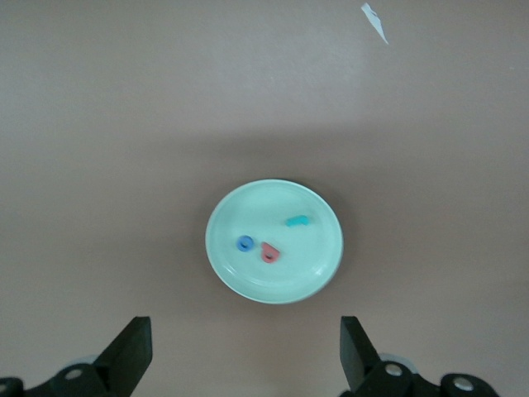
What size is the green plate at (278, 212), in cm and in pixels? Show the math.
Physical span ≈ 19.9 cm
Opposite edges: (206, 241), (342, 241)
Apparent span = 342 - 206 = 136 px
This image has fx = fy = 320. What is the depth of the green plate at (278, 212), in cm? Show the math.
Distance from the camera = focal length × physical span / apparent span = 320 × 19.9 / 136 = 46.8 cm
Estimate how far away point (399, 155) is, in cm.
44.3
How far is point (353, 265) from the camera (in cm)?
50.1
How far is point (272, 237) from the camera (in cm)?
48.7
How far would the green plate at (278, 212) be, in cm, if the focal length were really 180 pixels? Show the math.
Distance from the camera = focal length × physical span / apparent span = 180 × 19.9 / 136 = 26.3 cm
